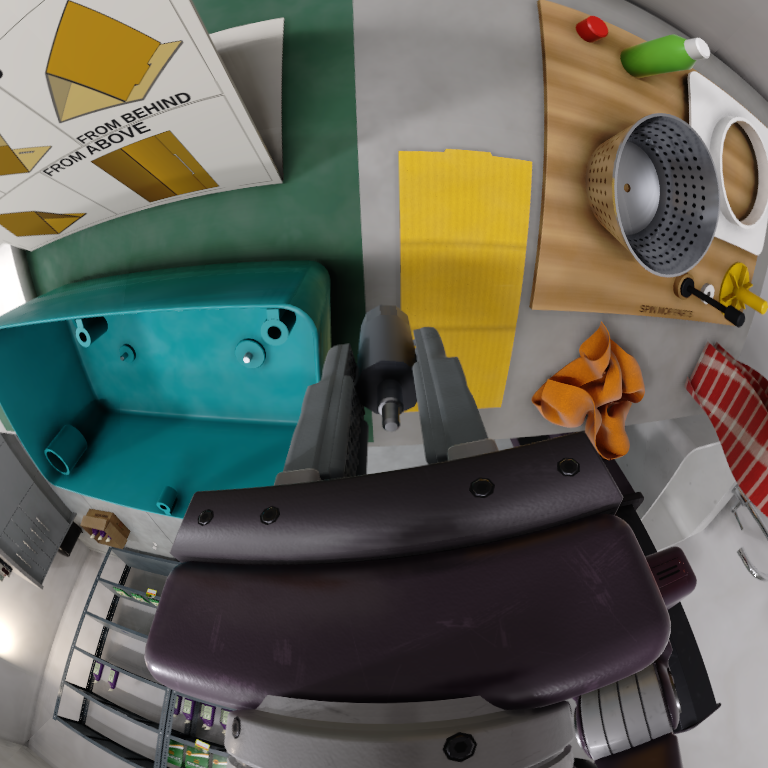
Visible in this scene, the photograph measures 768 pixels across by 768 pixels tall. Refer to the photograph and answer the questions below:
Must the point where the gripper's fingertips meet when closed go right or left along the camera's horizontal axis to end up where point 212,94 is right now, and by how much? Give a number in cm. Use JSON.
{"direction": "left", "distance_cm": 11.4}

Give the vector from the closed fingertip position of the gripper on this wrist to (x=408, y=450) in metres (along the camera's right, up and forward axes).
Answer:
(0.119, -0.337, 1.483)

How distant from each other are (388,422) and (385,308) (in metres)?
0.079

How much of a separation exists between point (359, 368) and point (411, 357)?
2.2cm

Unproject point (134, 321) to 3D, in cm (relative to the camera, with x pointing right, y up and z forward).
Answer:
(-32.9, 8.2, 35.5)

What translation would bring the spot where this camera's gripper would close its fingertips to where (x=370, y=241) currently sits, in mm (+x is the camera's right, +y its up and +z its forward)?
(-16, 137, 174)

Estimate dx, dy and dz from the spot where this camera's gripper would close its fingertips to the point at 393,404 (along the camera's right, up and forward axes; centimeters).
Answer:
(0.2, -1.7, -3.0)

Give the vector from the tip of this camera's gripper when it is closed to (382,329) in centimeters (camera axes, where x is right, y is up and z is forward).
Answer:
(-0.2, 1.5, -0.1)

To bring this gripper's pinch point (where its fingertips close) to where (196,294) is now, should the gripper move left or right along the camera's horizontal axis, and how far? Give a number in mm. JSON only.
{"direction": "left", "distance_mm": 136}

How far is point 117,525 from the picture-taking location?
2.070 metres

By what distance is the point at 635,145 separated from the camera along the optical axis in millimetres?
238

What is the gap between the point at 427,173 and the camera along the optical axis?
0.936ft

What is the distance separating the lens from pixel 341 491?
0.066 meters

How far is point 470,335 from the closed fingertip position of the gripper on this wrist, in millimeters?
259

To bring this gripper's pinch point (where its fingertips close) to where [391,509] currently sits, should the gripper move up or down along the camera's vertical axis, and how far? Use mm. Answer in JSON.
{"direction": "down", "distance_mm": 33}

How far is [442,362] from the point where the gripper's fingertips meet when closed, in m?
0.042

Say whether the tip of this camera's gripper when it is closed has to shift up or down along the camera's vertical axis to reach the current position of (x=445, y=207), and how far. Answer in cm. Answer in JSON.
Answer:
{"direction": "up", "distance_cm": 16.9}

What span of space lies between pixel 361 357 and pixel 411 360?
0.074ft

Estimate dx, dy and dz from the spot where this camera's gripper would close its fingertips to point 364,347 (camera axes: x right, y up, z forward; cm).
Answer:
(-1.0, 0.6, -0.6)

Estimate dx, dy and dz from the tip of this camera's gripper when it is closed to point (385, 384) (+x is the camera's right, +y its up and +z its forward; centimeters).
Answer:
(-0.1, -1.0, -2.2)
